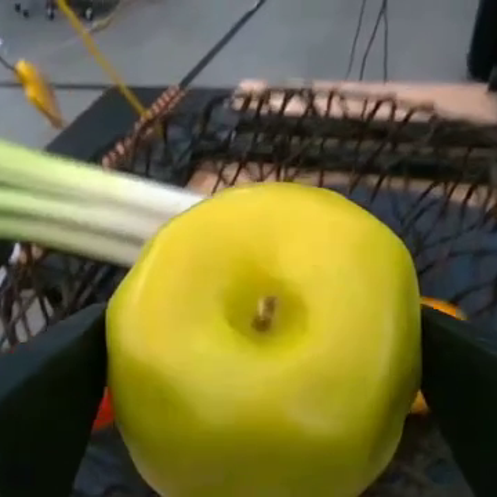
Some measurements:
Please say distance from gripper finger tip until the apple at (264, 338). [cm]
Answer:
2.9cm
